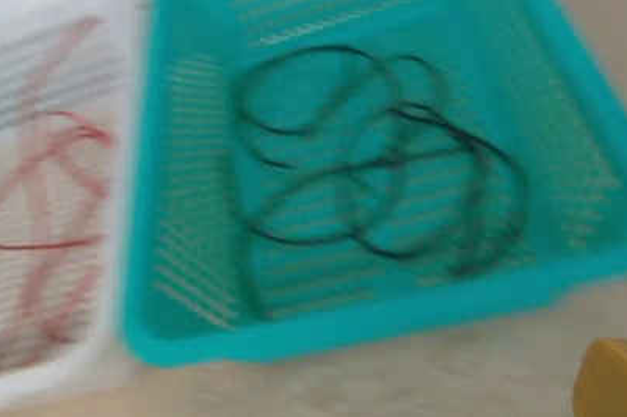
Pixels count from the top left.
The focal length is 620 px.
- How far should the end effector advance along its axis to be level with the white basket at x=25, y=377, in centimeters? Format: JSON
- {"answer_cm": 15.2}
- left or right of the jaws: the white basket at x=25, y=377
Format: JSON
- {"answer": "left"}
